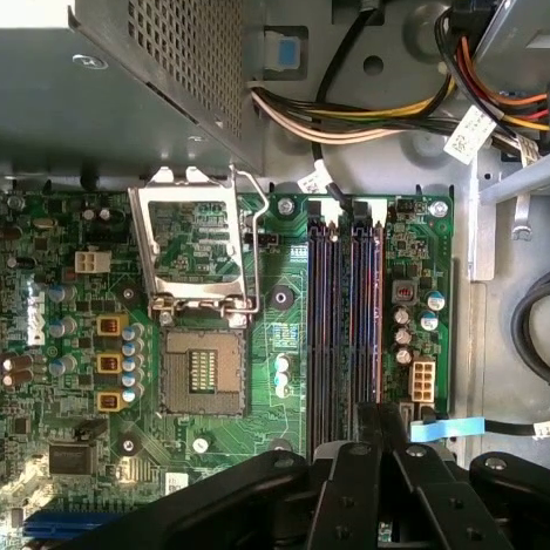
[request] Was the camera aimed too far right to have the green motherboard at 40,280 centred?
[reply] yes
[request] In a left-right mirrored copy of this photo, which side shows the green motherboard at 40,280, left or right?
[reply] right
